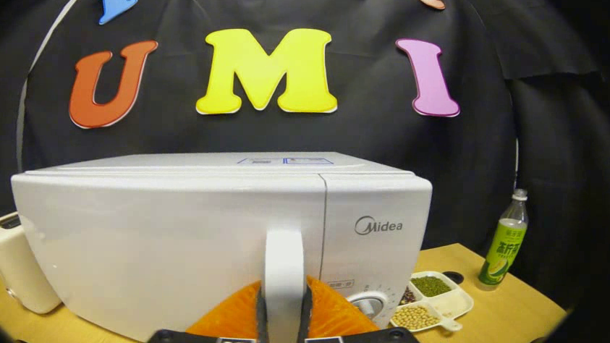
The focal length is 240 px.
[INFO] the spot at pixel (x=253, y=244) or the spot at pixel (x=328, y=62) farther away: The spot at pixel (x=328, y=62).
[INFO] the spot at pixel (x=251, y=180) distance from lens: 126 millimetres.
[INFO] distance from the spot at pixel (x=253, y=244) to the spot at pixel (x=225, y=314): 50 millimetres.
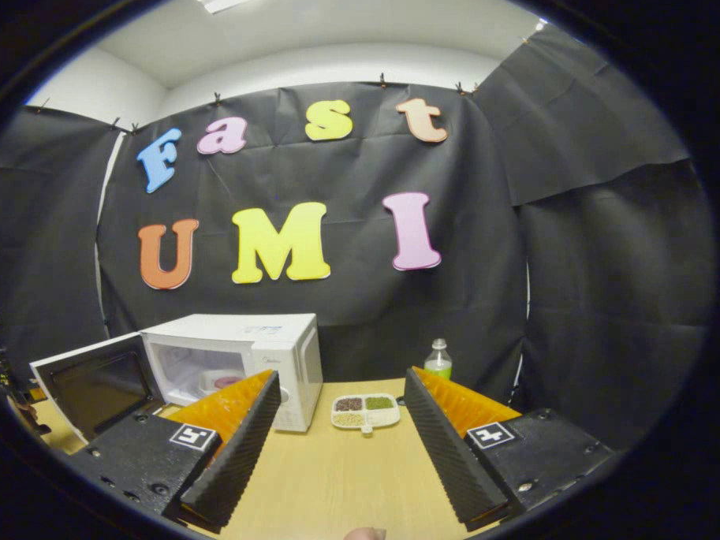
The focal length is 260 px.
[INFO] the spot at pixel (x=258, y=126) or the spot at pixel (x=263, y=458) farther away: The spot at pixel (x=258, y=126).
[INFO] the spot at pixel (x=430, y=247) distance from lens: 810 millimetres.
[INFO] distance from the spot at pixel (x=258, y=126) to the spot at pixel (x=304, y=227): 543 millimetres.
